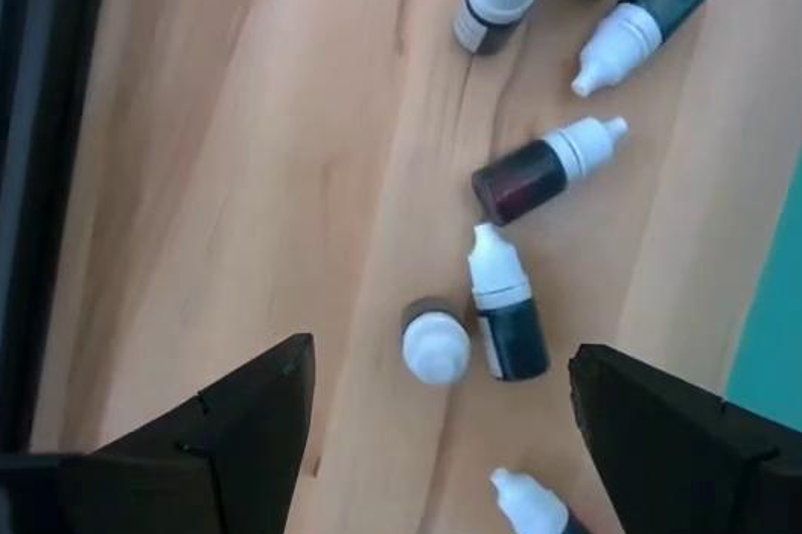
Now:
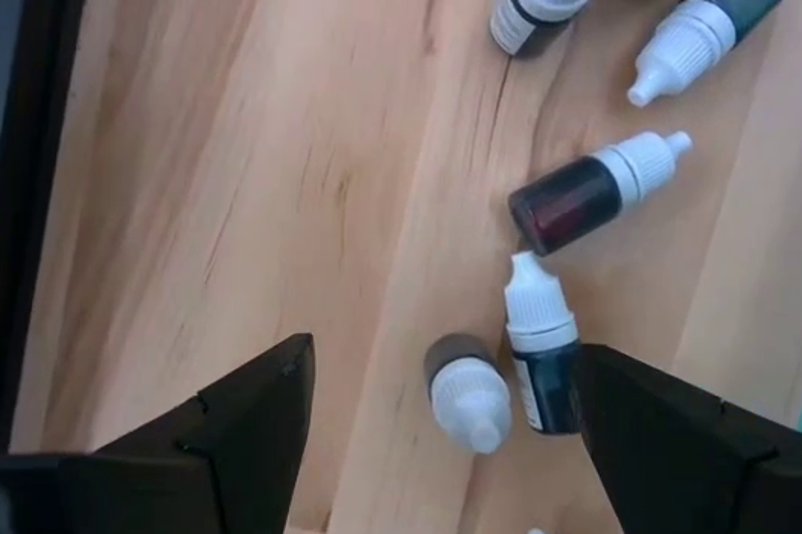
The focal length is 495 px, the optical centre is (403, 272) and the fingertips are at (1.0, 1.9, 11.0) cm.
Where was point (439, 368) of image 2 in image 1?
[411, 323]
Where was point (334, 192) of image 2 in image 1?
[319, 179]
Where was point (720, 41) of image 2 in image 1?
[648, 40]
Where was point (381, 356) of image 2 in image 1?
[361, 319]
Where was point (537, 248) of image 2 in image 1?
[496, 220]
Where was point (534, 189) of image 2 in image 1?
[493, 169]
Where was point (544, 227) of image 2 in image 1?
[500, 202]
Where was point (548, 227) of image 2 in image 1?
[504, 201]
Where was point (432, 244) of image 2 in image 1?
[405, 218]
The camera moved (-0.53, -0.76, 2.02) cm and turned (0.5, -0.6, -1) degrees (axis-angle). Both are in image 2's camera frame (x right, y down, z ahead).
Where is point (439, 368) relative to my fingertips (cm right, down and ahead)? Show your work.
In image 1: (411, 323)
Lens distortion: small
With the camera's turn undone = (411, 323) rotated by (-0.5, 0.6, 1) degrees = (415, 328)
Shift in y = 328 - 368 = -40 px
Pixels from centre = 328 - 272 = 56 px
Depth = (focal length * move down - pixels from centre * move ahead) / shift = (495 * (-0.76) - 56 * 2.02) / (-40) = (-376.2 - 113.12) / (-40) = -489.32 / (-40) = 12.2 cm
Right of the camera = (x - centre x) * depth / focal length = (439 - 403) * 12.2 / 495 = 0.9 cm
Down from the camera = (y - centre y) * depth / focal length = (368 - 272) * 12.2 / 495 = 2.4 cm
From the fingertips = (right, down, depth) - fingertips = (0.9, 2.4, 12.2) - (1.0, 1.9, 11.0) = (-0.1, 0.5, 1.2) cm
Would the fingertips close on that exact spot? maybe
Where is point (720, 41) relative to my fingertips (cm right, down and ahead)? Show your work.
In image 1: (648, 40)
Lens distortion: small
With the camera's turn undone = (648, 40) rotated by (-0.5, 0.6, 1) degrees = (657, 48)
Shift in x = 657 - 720 = -63 px
Pixels from centre = 657 - 403 = 254 px
Depth = (focal length * move right - pixels from centre * move ahead) / shift = (495 * (-0.53) - 254 * 2.02) / (-63) = (-262.35 - 513.08) / (-63) = -775.43 / (-63) = 12.3 cm
Right of the camera = (x - centre x) * depth / focal length = (720 - 403) * 12.3 / 495 = 7.9 cm
Down from the camera = (y - centre y) * depth / focal length = (41 - 272) * 12.3 / 495 = -5.7 cm
From the fingertips = (right, down, depth) - fingertips = (7.9, -5.7, 12.3) - (1.0, 1.9, 11.0) = (6.9, -7.6, 1.3) cm
Would the fingertips close on that exact spot? no
